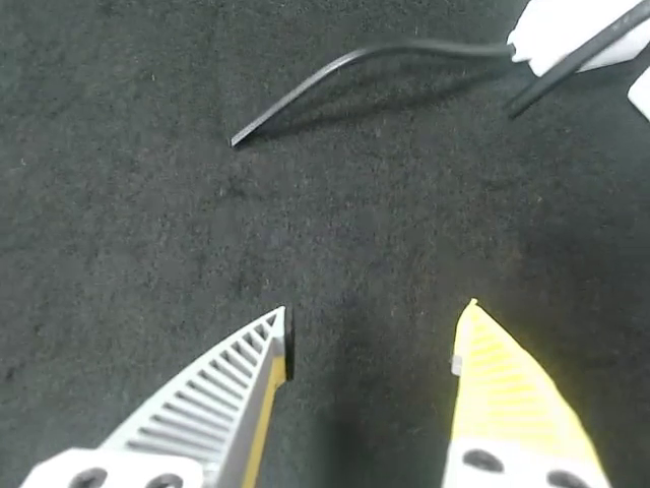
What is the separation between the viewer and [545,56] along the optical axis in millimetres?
189

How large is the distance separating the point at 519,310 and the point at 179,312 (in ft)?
0.40

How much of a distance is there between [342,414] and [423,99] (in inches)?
5.10

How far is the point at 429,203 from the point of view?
7.03 inches

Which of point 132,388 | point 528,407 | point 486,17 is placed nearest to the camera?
point 528,407

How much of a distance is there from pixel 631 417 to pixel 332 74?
0.17 meters

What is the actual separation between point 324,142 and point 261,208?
0.04 m

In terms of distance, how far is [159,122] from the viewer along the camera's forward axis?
7.66 inches

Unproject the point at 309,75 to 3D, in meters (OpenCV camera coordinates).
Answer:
(-0.002, -0.071, 0.202)

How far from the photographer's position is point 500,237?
173 millimetres

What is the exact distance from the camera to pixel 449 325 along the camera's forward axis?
0.532 ft

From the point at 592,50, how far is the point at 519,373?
129mm

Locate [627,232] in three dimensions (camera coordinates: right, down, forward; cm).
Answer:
(11.7, -0.2, 17.3)

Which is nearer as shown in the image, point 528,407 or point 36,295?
point 528,407

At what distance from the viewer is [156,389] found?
157mm

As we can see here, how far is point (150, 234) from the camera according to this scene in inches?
6.96

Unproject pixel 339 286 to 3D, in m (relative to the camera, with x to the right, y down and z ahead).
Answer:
(0.009, 0.018, 0.168)

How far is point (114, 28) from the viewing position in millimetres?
214

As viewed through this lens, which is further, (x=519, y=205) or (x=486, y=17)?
(x=486, y=17)

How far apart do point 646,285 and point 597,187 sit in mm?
40

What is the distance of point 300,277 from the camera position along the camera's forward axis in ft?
0.56

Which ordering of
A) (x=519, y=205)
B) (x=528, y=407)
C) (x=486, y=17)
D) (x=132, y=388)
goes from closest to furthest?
(x=528, y=407) < (x=132, y=388) < (x=519, y=205) < (x=486, y=17)

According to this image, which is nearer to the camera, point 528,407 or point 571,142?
point 528,407
